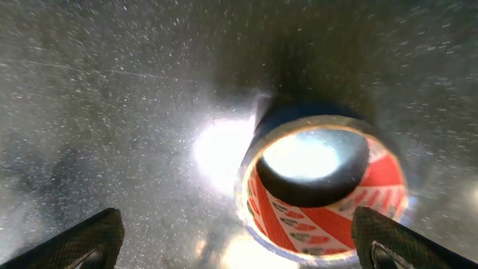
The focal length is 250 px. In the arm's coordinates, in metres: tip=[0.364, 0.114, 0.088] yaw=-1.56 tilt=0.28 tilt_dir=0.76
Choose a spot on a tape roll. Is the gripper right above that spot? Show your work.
Tape roll: pixel (302, 232)
Spot straight below the gripper: (250, 180)
Gap right in the picture ~ 0.032 m
Gap up in the picture ~ -0.044 m
Picture right, in the arm's axes = (cos(yaw), sin(yaw)) = (cos(-1.56), sin(-1.56)) = (0.011, -1.000)
Picture up, in the arm's axes = (-sin(yaw), cos(yaw)) = (1.000, 0.011)
Move = gap right * picture right + gap up * picture up = 0.032 * (0.011, -1.000) + (-0.044) * (1.000, 0.011) = (-0.044, -0.032) m
New position = tip + move = (0.364, 0.114) + (-0.044, -0.032) = (0.320, 0.082) m
Length of the move = sqrt((-0.044)**2 + (-0.032)**2) = 0.054 m
Lined up (within 0.02 m)? 0.054 >= 0.02, so no
